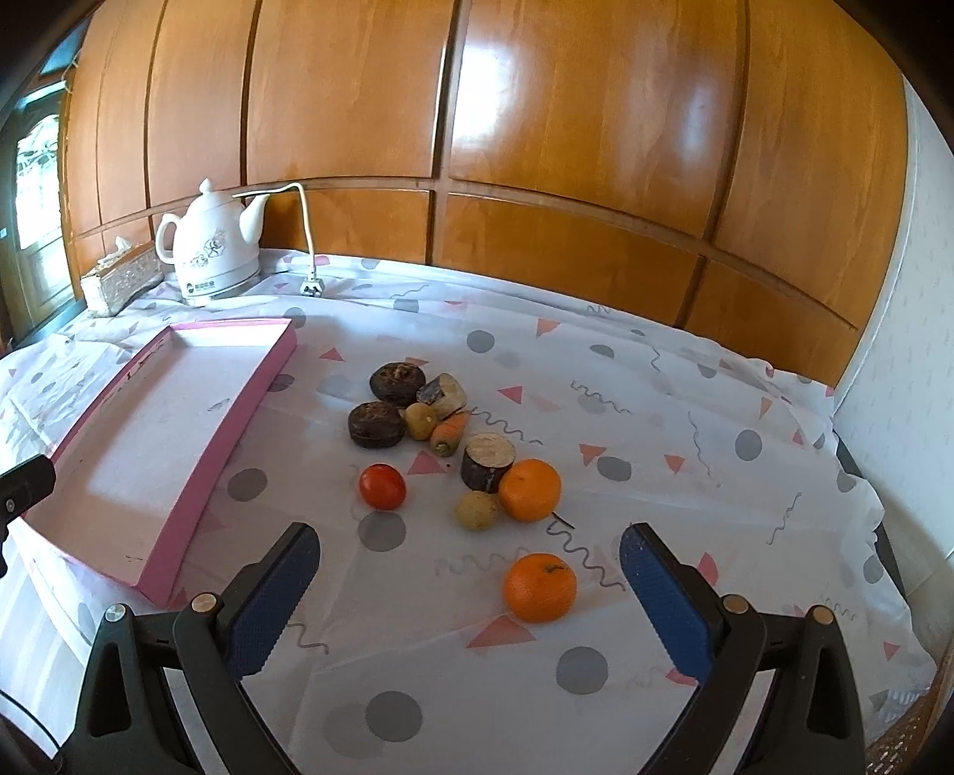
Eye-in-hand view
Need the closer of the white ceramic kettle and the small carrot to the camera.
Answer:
the small carrot
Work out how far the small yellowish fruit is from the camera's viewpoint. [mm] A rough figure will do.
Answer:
223 mm
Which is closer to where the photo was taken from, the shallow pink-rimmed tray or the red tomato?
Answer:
the red tomato
